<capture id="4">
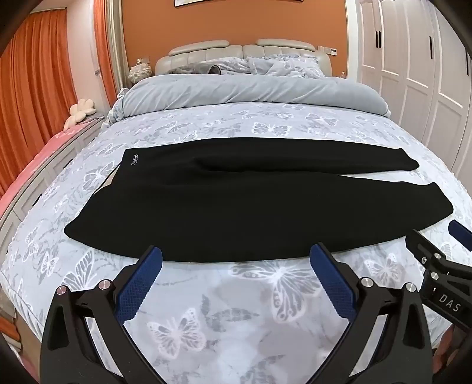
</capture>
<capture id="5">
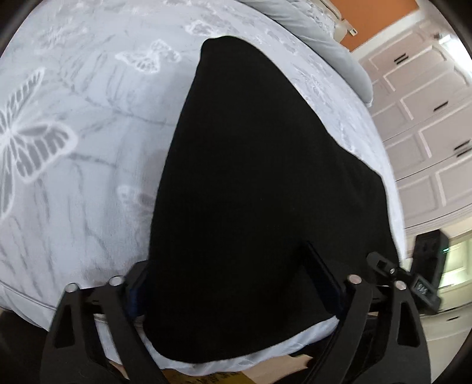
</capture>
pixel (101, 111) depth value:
4 in.
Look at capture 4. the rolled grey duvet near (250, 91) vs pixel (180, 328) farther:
The rolled grey duvet near (250, 91).
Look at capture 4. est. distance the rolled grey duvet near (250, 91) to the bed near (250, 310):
37 in.
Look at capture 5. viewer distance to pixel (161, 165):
5 in.
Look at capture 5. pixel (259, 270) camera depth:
4 in.
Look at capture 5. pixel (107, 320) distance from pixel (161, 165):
4 in.
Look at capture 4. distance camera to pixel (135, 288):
3 in.
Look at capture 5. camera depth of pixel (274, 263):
4 in.
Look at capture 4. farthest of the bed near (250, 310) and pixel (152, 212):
Pixel (152, 212).
